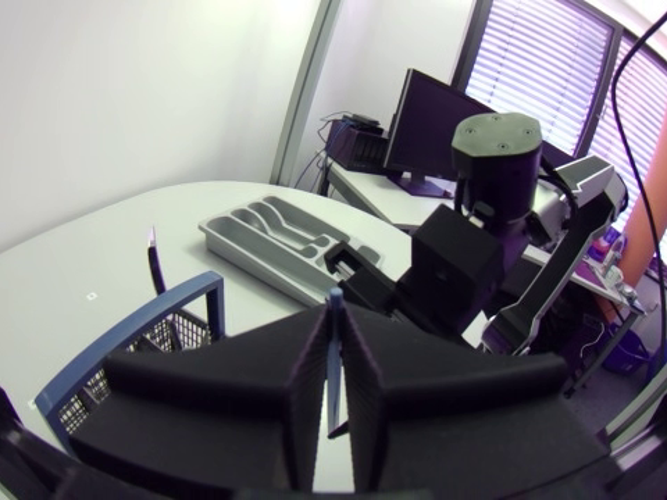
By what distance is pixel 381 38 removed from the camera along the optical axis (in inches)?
71.77

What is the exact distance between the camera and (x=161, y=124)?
73.5 centimetres

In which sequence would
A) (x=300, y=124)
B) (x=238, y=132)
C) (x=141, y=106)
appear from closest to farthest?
(x=141, y=106) < (x=300, y=124) < (x=238, y=132)

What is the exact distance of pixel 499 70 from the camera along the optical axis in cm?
181.6

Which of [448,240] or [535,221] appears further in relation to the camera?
[535,221]

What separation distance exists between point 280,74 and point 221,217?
79.7cm

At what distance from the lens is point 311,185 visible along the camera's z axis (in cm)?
176.6

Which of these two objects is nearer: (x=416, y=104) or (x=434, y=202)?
(x=416, y=104)

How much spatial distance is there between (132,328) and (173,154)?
80.7 cm

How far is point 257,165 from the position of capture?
52.69 inches

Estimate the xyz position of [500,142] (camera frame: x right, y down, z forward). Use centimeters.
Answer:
(9.7, -6.1, 15.6)

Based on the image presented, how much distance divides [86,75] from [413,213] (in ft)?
3.93

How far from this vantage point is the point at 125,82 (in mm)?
554

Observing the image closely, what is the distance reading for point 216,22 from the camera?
0.70m

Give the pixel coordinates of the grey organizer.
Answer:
(280, 240)

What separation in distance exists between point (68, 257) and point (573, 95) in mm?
3009

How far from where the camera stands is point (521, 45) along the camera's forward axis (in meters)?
1.68

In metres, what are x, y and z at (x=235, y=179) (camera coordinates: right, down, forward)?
(-0.401, -0.283, 1.222)
